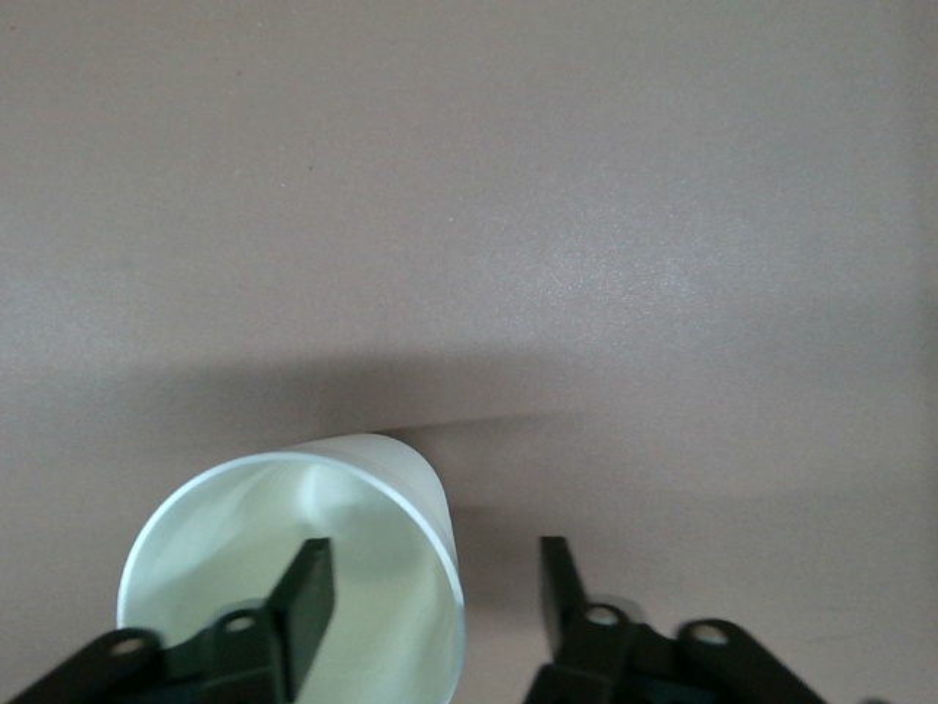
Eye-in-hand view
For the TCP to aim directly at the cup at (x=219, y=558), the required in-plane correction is 0.061 m to the left and 0.002 m up.
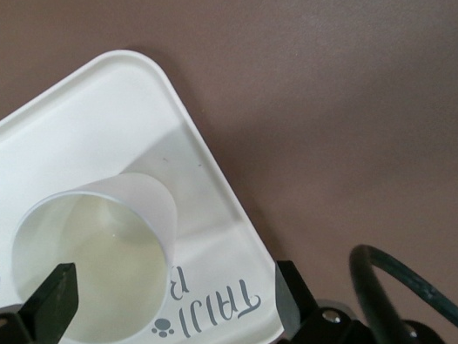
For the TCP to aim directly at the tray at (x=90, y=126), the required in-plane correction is 0.062 m to the left and 0.064 m up.
